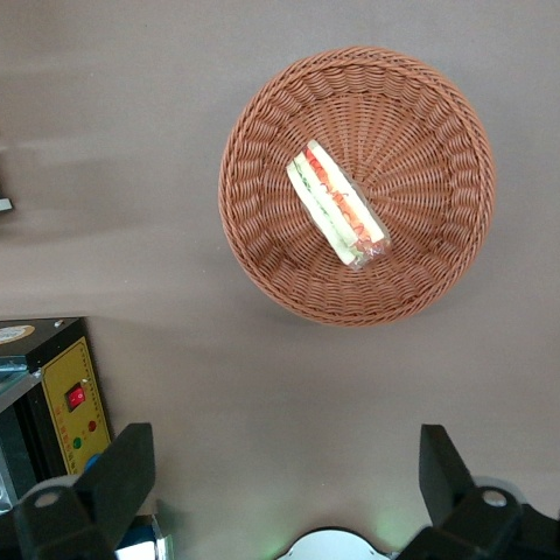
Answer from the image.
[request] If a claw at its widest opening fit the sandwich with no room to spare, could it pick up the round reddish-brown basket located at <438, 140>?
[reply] No.
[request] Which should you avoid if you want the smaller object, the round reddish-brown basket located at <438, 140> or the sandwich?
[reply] The round reddish-brown basket.
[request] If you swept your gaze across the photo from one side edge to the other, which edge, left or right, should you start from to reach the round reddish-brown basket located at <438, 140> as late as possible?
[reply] Left.
